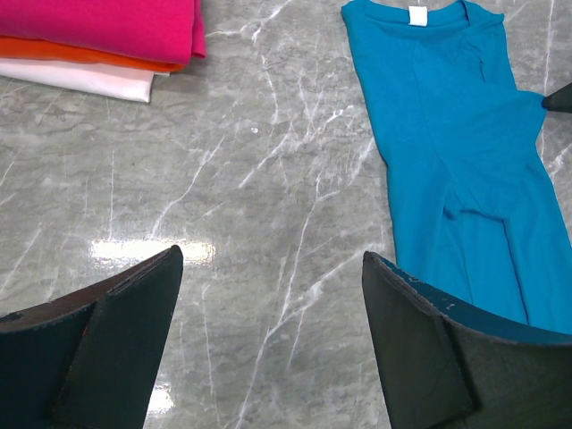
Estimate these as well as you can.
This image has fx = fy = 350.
to get centred horizontally in the frame, the magenta shirt at pixel (107, 22) needs to go right.
The gripper is, relative to the white cloth at pixel (89, 82) in this image, on the right.
In camera directions, the orange shirt at pixel (89, 54) must be moved to the magenta shirt at pixel (107, 22) by 3.2 cm right, 1.2 cm up and 3.0 cm back.
